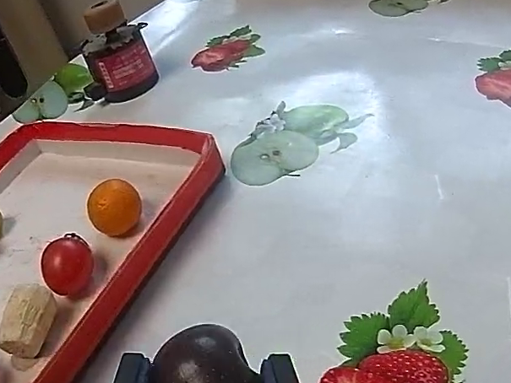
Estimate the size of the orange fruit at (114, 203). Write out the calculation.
Physical size ~ 3.5 cm
Edges: (114, 179), (114, 236)
Size in pixels = 236 - 179 = 57 px
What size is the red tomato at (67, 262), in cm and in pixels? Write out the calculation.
Physical size ~ 3.6 cm
Edges: (67, 234), (67, 296)
Size in pixels = 296 - 234 = 62 px
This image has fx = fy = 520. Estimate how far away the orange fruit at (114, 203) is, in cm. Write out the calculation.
Depth = focal length * physical size / size in pixels = 520 * 3.5 / 57 = 31.9 cm
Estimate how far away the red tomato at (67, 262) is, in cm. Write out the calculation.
Depth = focal length * physical size / size in pixels = 520 * 3.6 / 62 = 30.2 cm
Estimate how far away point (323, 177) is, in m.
0.310
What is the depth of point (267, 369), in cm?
11.7
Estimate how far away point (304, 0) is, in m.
0.519
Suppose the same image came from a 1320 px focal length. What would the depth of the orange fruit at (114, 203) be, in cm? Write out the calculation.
Depth = focal length * physical size / size in pixels = 1320 * 3.5 / 57 = 81.1 cm
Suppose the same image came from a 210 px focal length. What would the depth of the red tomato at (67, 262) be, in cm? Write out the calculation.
Depth = focal length * physical size / size in pixels = 210 * 3.6 / 62 = 12.2 cm
